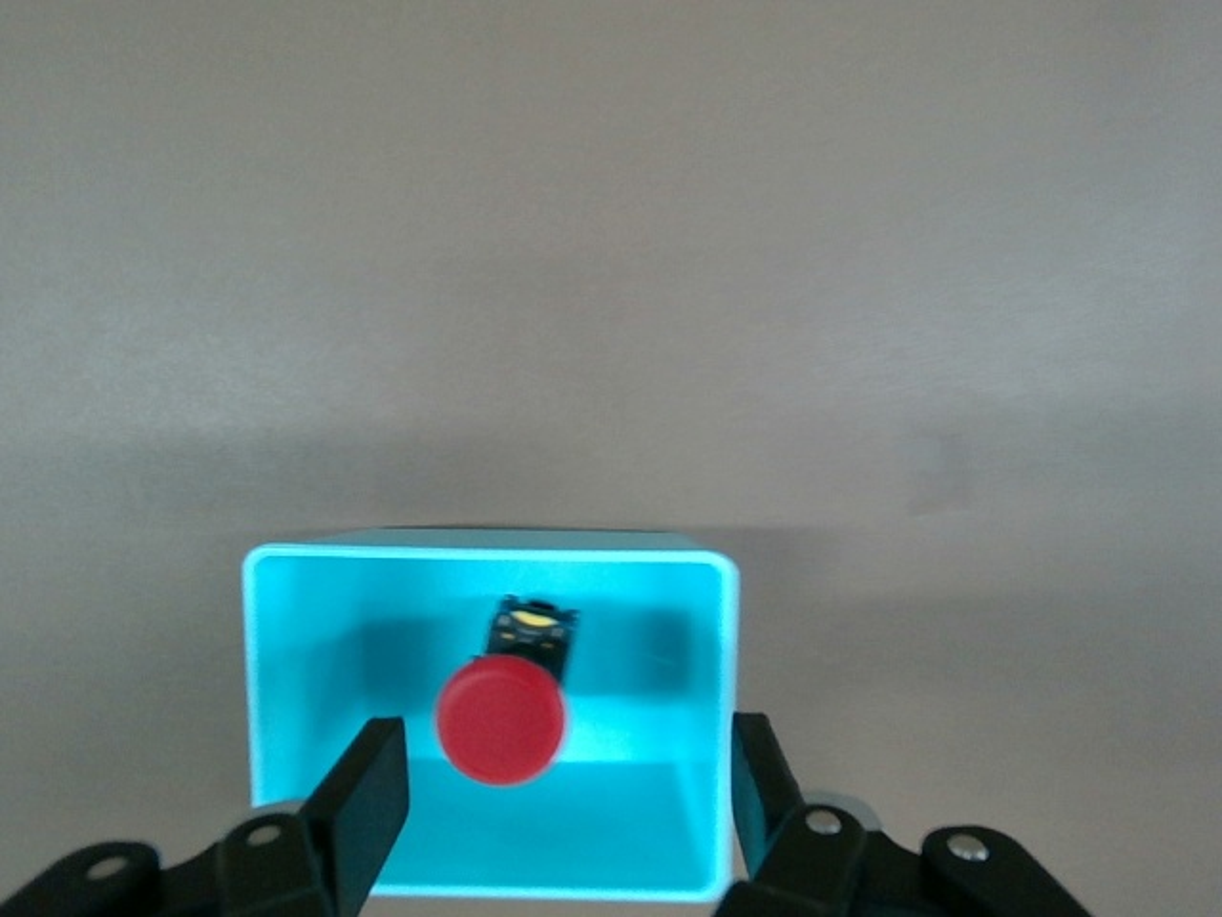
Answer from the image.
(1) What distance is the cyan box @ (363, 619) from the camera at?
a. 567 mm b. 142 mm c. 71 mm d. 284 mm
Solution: d. 284 mm
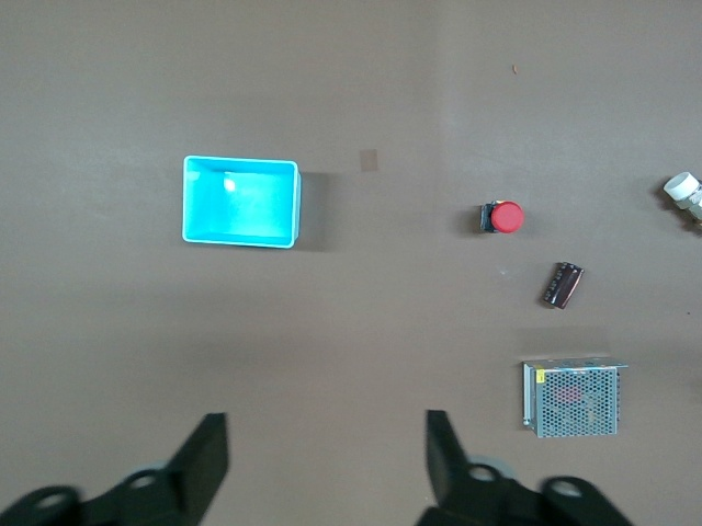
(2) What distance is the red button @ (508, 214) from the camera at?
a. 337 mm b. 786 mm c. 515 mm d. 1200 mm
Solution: c. 515 mm
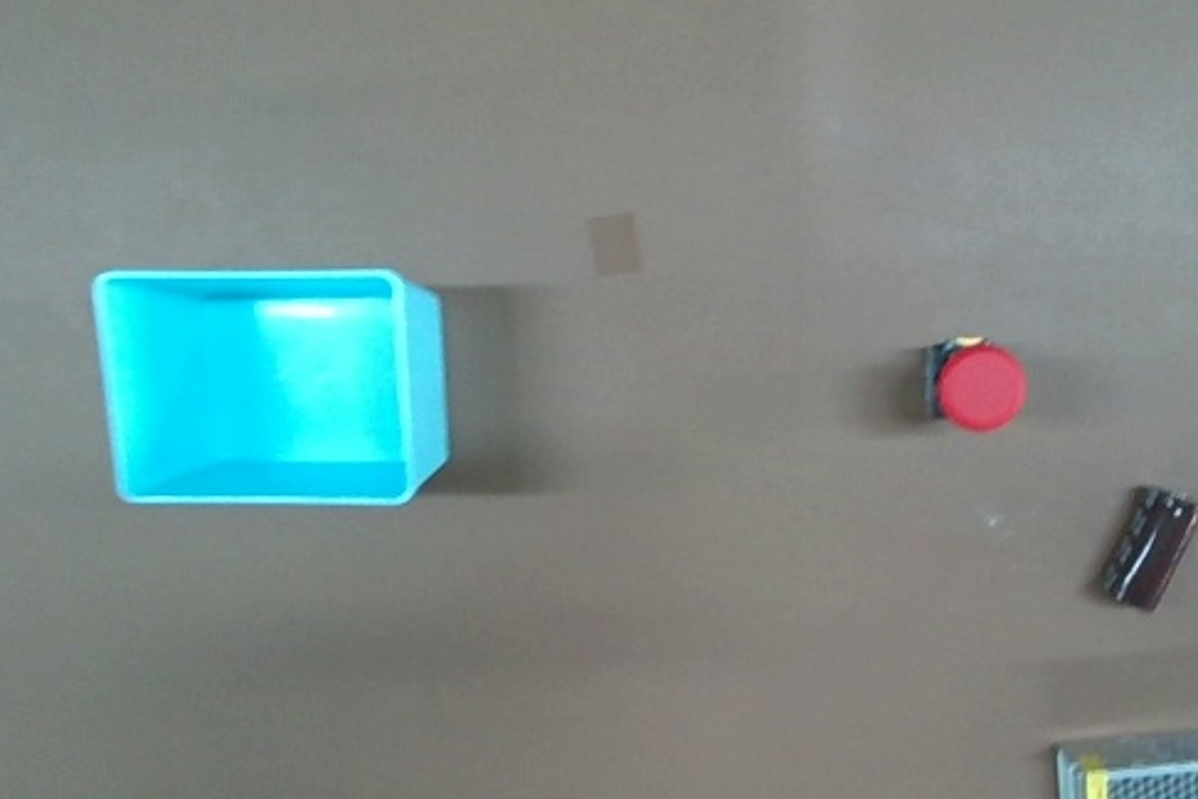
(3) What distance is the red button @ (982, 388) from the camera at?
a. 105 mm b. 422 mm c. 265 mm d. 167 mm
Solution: b. 422 mm
